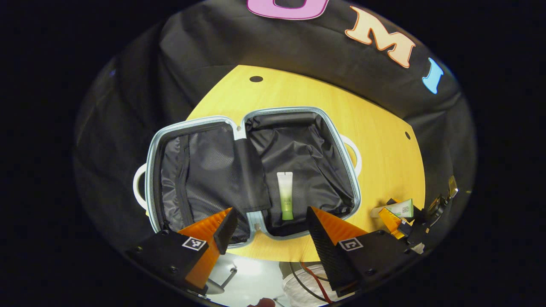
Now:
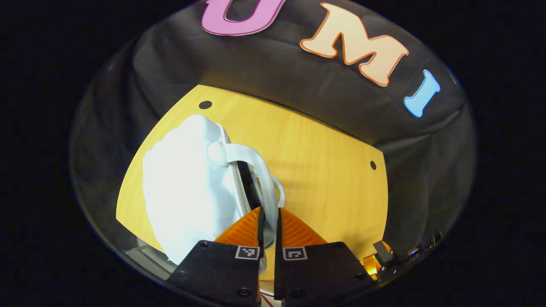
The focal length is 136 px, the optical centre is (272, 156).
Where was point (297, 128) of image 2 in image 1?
[345, 101]
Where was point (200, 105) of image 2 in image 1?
[251, 79]
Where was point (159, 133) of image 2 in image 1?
[209, 105]
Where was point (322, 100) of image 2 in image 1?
[362, 78]
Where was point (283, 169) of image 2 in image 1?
[346, 134]
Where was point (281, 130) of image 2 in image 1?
[334, 102]
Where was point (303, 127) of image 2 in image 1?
[349, 100]
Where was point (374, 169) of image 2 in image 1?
[409, 138]
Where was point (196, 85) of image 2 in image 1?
[237, 65]
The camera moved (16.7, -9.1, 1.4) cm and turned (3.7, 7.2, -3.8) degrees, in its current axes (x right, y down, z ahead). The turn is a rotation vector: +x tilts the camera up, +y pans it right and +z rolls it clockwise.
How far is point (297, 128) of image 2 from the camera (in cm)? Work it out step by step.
Same point in image 1: (345, 101)
Lens distortion: too large to triangulate
Depth ≈ 51.8 cm
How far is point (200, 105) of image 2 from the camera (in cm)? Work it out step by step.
Same point in image 1: (251, 79)
Lens distortion: too large to triangulate
Depth ≈ 46.3 cm
